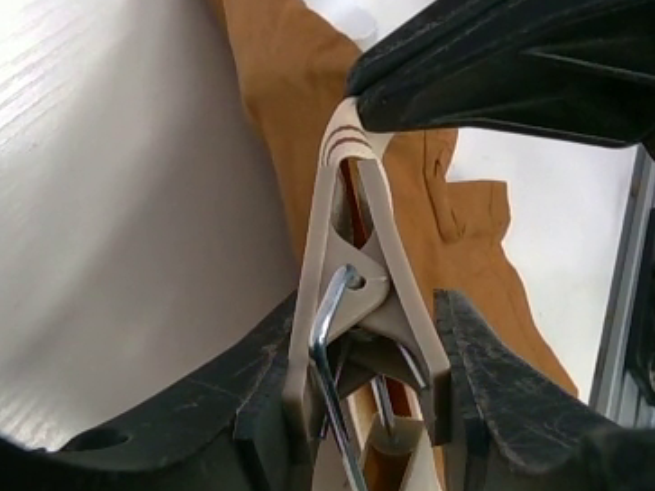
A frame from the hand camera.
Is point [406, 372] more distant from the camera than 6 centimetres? Yes.
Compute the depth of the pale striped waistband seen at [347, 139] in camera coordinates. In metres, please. The estimated depth of the pale striped waistband seen at [347, 139] from the camera is 0.138 metres.
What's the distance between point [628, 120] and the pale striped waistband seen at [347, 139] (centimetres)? The real-world distance between point [628, 120] and the pale striped waistband seen at [347, 139] is approximately 8.1 centimetres.
